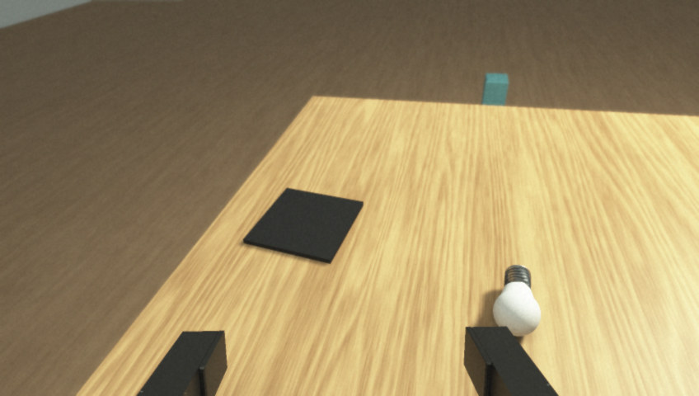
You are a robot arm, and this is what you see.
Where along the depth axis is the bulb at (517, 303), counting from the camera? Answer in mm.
207
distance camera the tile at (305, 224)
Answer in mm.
293
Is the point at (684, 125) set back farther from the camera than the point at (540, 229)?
Yes
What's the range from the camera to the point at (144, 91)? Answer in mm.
2559
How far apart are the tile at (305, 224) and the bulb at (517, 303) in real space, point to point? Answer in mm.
146
